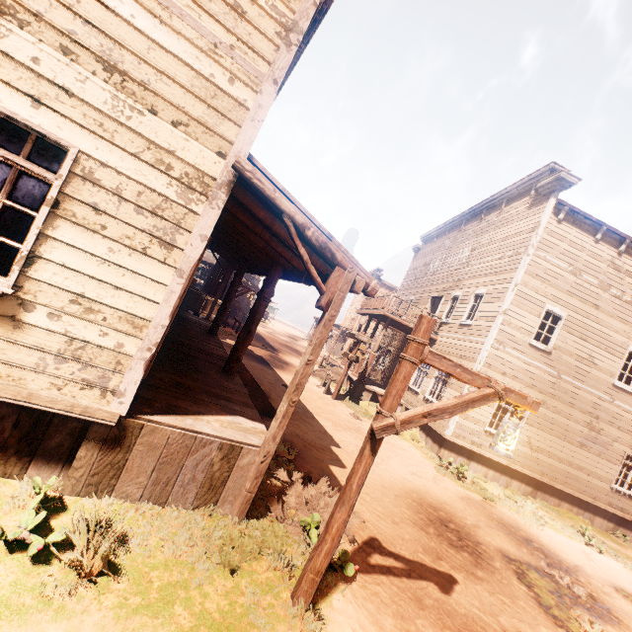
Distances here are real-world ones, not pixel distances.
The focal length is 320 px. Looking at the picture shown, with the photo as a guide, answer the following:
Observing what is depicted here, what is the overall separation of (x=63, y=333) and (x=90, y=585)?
2.25 metres

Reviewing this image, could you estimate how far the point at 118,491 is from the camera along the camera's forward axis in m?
3.61

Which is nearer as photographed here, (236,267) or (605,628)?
(605,628)

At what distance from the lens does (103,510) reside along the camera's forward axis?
11.3 feet

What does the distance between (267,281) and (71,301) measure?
404 cm

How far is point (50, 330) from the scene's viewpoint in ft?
10.2

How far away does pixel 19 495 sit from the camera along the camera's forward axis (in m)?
3.01

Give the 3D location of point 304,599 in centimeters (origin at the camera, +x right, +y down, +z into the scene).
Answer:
(-12, 298, 331)

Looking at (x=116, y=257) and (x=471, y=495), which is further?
(x=471, y=495)

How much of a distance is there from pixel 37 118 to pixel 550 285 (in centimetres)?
1531

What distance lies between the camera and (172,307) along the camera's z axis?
3512 mm

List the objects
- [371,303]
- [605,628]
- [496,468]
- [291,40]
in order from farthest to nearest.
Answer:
[371,303] > [496,468] > [605,628] > [291,40]

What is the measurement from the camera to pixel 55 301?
3105mm

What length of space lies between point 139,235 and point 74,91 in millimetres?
1341

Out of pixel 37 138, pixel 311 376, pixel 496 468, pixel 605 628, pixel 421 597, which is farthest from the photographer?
pixel 311 376

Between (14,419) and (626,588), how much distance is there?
1346 centimetres

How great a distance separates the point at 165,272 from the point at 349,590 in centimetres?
440

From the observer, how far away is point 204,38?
324 cm

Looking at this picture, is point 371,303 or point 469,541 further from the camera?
point 371,303

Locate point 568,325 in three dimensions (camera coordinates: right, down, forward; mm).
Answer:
(10080, 375, 12625)

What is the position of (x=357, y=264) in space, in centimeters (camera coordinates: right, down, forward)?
(58, -72, 439)

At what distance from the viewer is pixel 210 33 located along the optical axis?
3.25 m

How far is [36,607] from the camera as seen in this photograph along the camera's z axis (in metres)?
2.36
